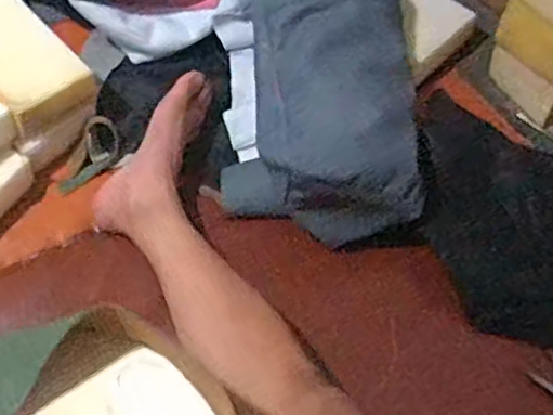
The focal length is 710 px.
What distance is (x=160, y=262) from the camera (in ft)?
2.79

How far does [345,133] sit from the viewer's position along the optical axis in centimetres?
82.9

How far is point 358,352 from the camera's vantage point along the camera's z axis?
875mm

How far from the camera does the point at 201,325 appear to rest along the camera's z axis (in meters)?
0.79

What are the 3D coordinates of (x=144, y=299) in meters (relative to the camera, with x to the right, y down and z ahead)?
(-0.158, 0.109, 0.826)

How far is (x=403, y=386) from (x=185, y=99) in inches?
17.47

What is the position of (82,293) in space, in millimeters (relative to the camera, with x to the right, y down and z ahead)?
(-236, 104, 836)

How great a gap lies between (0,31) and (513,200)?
70.2 cm

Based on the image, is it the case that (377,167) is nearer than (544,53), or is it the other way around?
(377,167)

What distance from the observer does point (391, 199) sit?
32.94 inches

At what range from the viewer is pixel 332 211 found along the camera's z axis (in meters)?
0.85

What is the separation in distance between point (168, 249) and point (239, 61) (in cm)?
32.1

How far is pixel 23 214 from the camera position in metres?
0.89

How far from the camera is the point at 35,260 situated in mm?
868

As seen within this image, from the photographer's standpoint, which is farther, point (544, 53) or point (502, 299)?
point (544, 53)

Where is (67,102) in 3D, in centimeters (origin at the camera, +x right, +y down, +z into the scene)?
(-27.6, -13.8, 90.9)

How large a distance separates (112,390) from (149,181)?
12.31 inches

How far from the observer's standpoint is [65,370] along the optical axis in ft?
2.02

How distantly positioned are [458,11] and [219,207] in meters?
0.48

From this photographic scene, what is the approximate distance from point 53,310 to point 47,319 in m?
0.01
